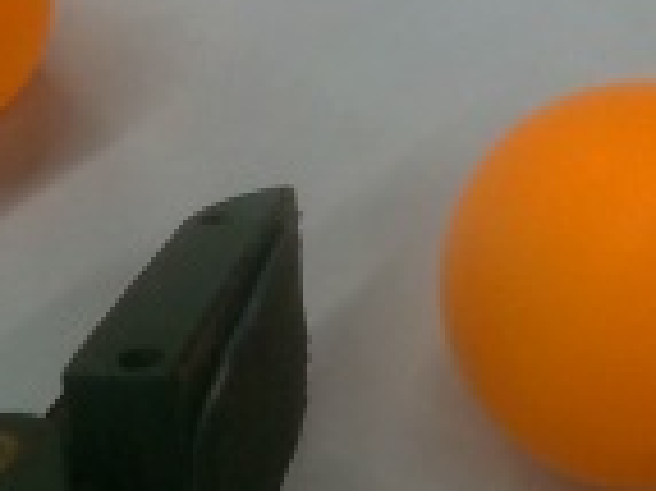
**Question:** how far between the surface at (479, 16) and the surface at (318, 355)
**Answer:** approx. 5.8 cm

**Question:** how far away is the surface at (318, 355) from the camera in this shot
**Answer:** approx. 11.7 cm

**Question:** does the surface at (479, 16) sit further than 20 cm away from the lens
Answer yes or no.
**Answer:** no

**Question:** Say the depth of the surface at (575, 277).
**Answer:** approx. 8.3 cm

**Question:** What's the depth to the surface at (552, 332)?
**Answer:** approx. 8.5 cm

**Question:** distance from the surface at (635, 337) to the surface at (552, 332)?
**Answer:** approx. 0.7 cm

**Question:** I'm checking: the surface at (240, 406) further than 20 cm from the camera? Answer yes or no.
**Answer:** no

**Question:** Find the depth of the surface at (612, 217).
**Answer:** approx. 8.2 cm

